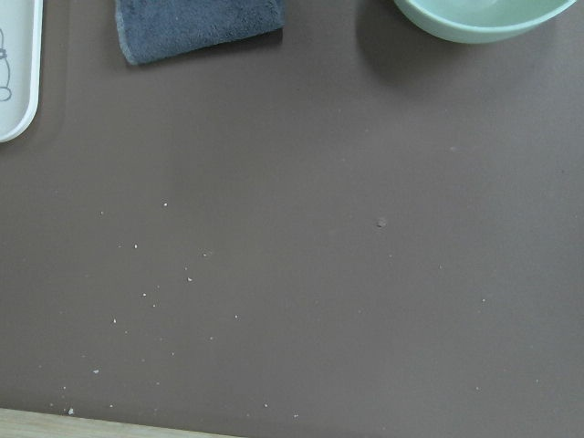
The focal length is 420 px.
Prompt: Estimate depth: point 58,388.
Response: 0.322 meters, roughly.

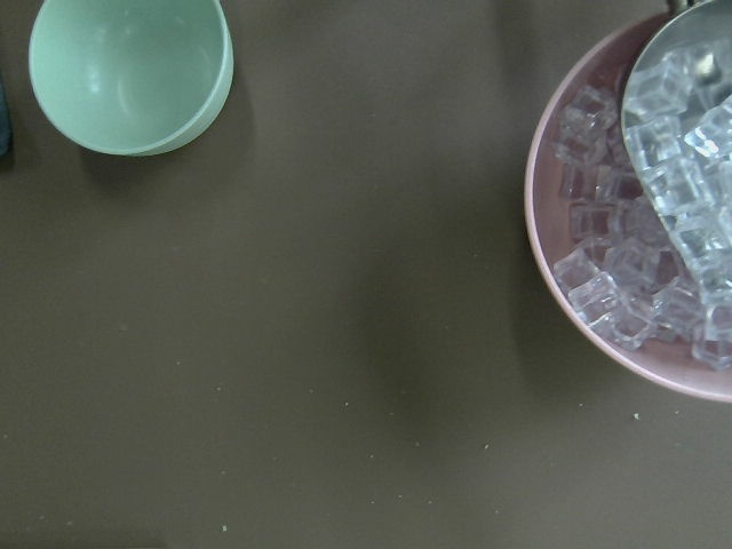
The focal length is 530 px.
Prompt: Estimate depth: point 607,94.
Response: 0.285 meters, roughly.

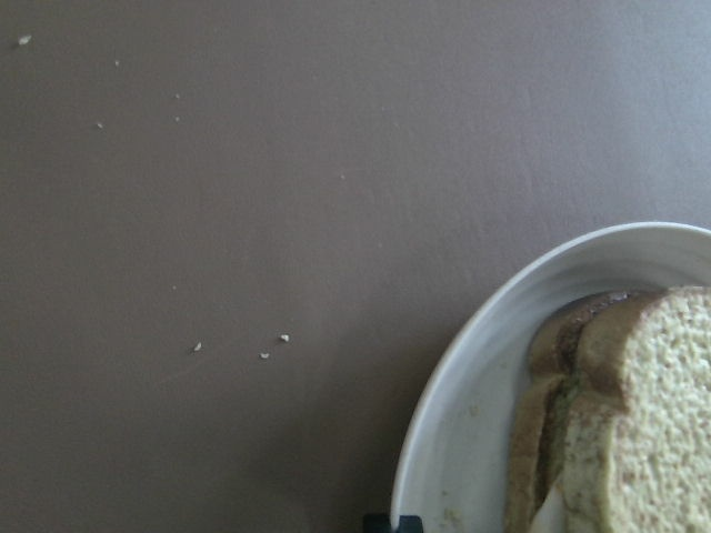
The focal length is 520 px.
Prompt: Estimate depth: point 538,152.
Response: 0.210 meters, roughly.

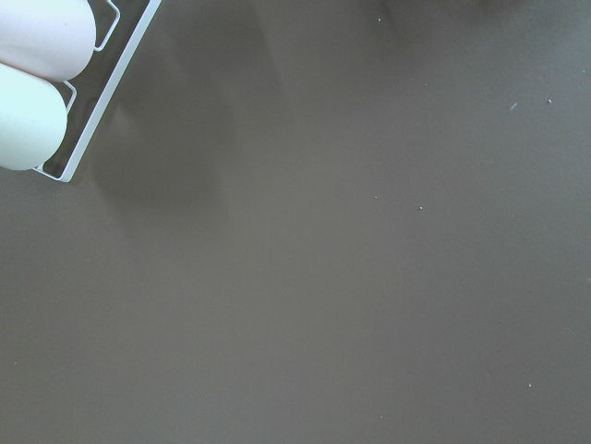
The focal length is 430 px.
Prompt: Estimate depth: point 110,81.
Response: 0.422 meters, roughly.

